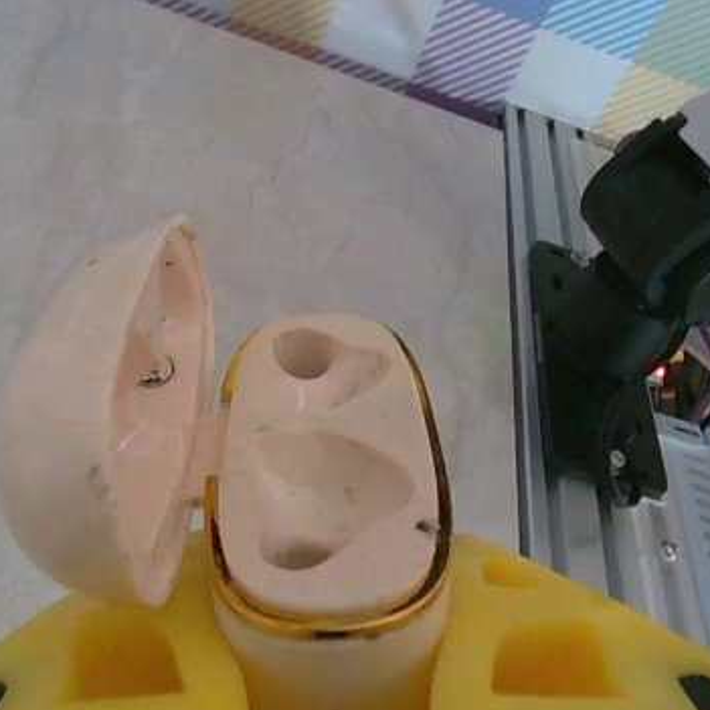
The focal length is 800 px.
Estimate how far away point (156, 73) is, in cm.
58.8
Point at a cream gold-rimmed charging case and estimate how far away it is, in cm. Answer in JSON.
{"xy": [314, 472], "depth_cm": 7.8}
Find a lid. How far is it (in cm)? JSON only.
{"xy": [108, 446], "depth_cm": 6.2}
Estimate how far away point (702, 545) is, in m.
0.419
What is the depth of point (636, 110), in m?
0.729
